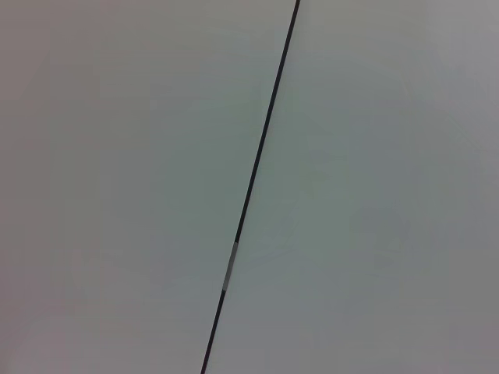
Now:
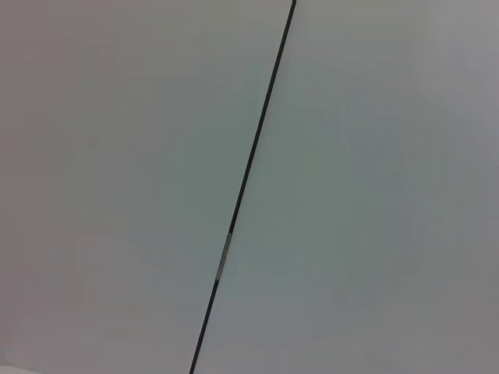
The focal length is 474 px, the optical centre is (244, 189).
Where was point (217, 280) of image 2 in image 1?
[224, 290]
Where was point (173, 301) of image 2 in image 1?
[179, 311]
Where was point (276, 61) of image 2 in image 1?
[280, 61]
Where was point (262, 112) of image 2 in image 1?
[267, 115]
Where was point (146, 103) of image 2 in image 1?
[147, 108]
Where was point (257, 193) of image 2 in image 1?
[264, 199]
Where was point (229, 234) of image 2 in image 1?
[235, 243]
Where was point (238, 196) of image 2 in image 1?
[244, 202]
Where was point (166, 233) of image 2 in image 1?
[170, 241]
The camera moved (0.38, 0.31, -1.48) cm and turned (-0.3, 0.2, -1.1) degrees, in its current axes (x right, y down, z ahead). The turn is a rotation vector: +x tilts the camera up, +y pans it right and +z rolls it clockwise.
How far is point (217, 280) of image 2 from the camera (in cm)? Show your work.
In image 1: (224, 290)
Lens distortion: small
With the camera's turn undone = (224, 290) rotated by (0.3, -0.2, 1.1) degrees = (220, 287)
Disparity in y = 287 - 280 = 7 px, too small to triangulate
Estimated depth ~ 46.6 cm
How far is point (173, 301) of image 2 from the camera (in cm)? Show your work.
In image 1: (179, 311)
Lens distortion: small
With the camera's turn undone = (179, 311) rotated by (0.3, -0.2, 1.1) degrees = (175, 307)
Disparity in y = 307 - 301 = 6 px, too small to triangulate
Estimated depth ~ 46.3 cm
